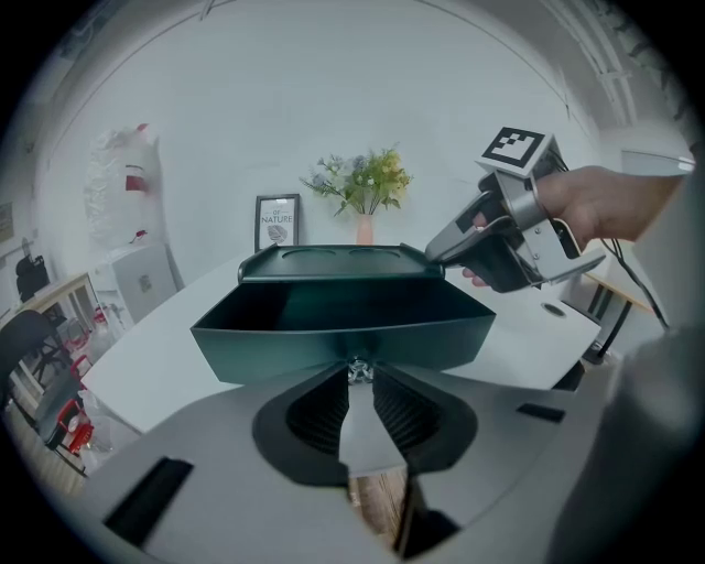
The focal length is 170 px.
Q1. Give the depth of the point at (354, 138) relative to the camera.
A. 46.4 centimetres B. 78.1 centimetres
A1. A

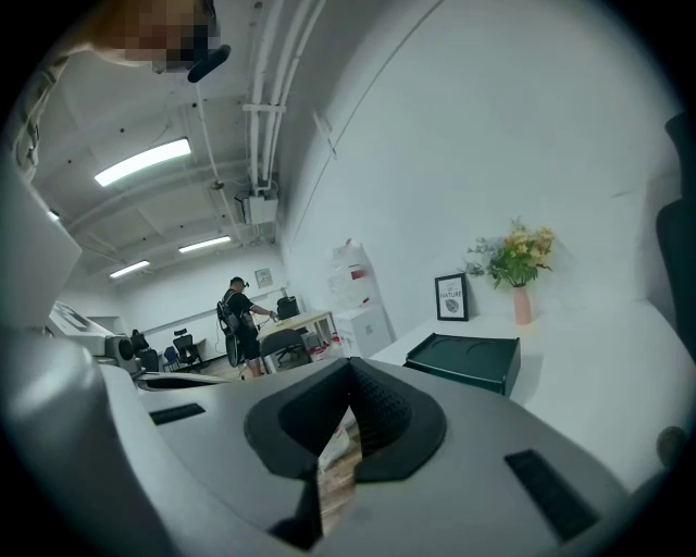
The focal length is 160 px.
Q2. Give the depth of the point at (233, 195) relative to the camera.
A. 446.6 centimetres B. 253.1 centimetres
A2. B

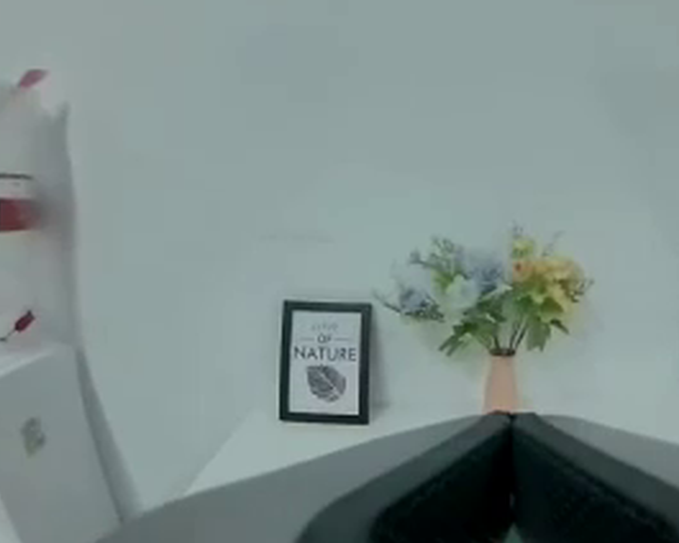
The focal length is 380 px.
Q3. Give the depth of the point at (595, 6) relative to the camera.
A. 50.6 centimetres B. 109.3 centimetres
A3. A

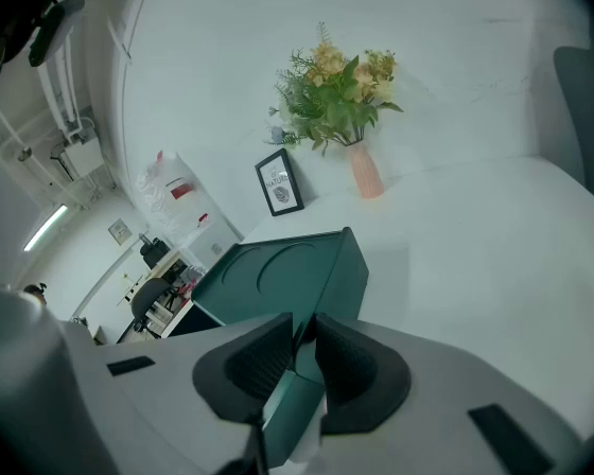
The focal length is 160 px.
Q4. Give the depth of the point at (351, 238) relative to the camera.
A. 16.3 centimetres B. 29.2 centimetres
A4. A

